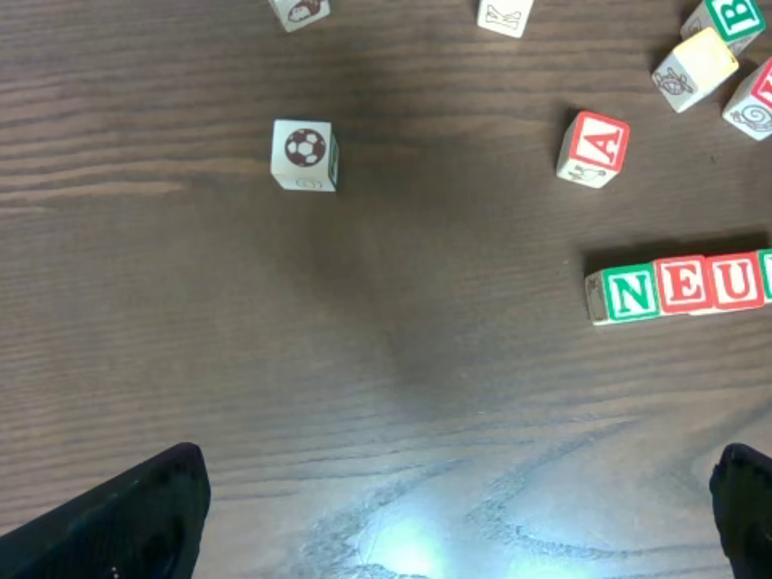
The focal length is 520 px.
What's the approach-axis offset to the cube located at (700,63) from the fingertips?
Roughly 255 mm
lateral delta fingertips to the cube located at (700,63)
141 mm right
In the tool frame, what's the up/down move from the current aim to the cube located at (700,63)?
58 mm up
